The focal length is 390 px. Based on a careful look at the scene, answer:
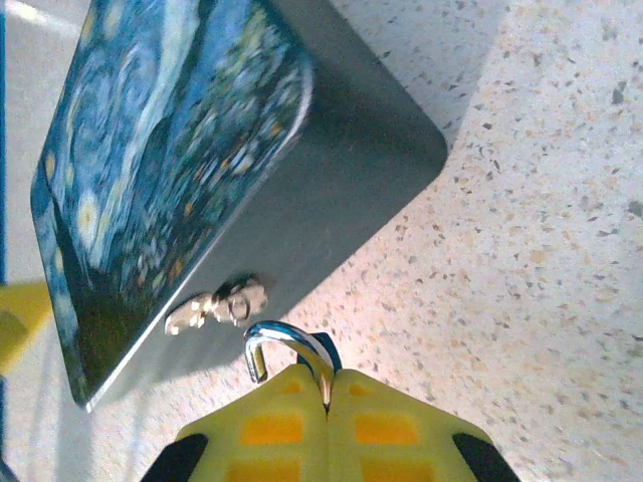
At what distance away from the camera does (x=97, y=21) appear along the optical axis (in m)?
0.151

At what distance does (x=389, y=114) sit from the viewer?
107 millimetres

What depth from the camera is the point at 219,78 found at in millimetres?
100

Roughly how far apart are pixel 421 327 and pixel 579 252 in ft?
0.187

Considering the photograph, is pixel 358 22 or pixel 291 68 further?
pixel 358 22

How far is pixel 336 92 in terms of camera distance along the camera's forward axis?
0.287ft

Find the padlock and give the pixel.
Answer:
(286, 336)

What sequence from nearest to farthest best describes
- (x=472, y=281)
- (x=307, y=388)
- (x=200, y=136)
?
1. (x=307, y=388)
2. (x=200, y=136)
3. (x=472, y=281)

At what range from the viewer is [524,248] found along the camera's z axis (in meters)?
0.122

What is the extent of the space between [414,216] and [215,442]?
4.23 inches

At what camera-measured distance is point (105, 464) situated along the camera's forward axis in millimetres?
328

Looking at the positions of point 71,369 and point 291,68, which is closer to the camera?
point 291,68

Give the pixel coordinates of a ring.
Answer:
(240,305)

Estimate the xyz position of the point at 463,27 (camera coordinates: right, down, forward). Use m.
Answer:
(0.049, -0.075, 0.135)

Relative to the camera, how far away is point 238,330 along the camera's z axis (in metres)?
0.170

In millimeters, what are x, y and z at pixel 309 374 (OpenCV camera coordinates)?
(-3, 29, 88)

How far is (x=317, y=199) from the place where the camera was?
110 mm

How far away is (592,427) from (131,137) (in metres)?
0.168

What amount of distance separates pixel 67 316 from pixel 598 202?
0.205 meters
